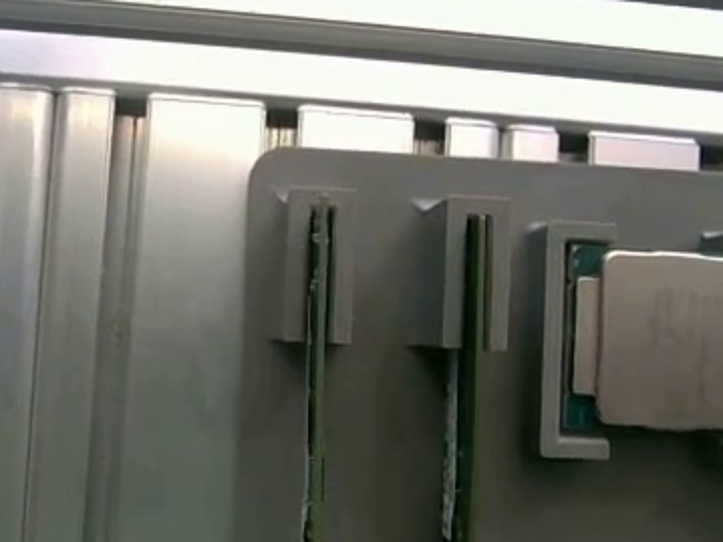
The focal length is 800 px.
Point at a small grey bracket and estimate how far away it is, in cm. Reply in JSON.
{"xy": [440, 281], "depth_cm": 18.9}
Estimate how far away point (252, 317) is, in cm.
20.4
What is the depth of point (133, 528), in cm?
20.4
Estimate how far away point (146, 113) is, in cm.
21.0
